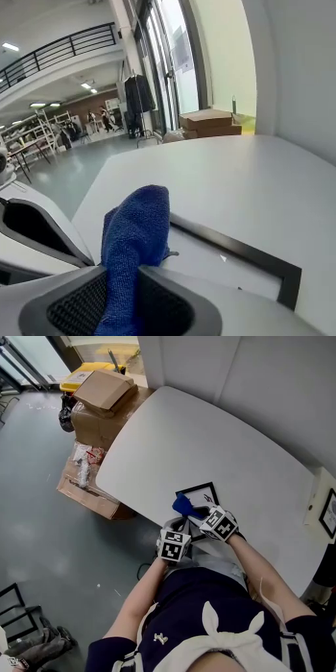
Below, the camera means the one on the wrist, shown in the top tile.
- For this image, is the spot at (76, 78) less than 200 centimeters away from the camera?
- no
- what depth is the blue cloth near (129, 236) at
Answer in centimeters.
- ~9.5 centimeters
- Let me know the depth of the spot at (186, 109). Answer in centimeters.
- ~198.4 centimeters
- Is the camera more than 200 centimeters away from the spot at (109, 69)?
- yes
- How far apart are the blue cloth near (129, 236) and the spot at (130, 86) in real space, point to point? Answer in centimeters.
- ~329.7 centimeters
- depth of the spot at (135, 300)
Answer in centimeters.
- ~7.7 centimeters
